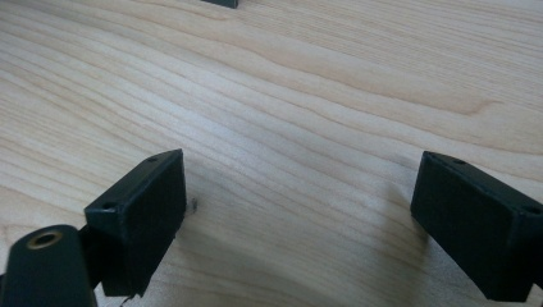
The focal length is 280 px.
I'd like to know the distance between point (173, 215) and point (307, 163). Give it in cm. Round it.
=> About 5 centimeters apart.
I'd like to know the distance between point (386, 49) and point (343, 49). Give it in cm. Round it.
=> About 2 centimeters apart.
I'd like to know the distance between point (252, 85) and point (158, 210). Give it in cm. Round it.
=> About 7 centimeters apart.
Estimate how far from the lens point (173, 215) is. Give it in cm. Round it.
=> Maybe 8 centimeters.
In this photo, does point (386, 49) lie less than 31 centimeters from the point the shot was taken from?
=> yes
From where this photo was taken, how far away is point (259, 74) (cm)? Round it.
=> It's 13 centimeters away.
